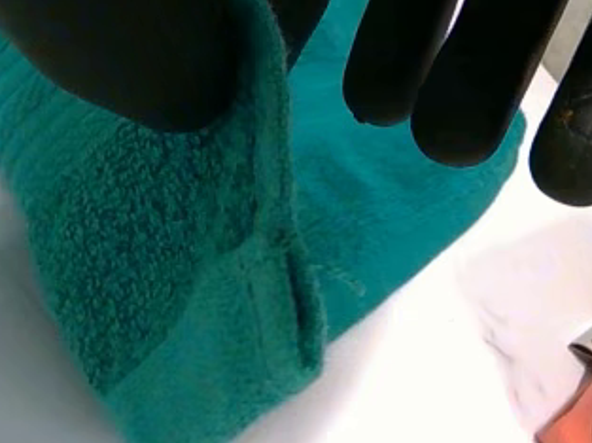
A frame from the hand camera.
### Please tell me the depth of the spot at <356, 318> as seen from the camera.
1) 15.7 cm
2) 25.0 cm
2

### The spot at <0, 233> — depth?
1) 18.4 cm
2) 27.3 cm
1

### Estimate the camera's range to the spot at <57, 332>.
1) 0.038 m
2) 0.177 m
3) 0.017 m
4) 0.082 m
2

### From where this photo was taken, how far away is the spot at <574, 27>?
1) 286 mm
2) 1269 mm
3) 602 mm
3

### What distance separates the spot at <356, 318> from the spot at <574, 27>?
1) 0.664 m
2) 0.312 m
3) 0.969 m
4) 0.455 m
4

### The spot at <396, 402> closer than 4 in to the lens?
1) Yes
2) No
2

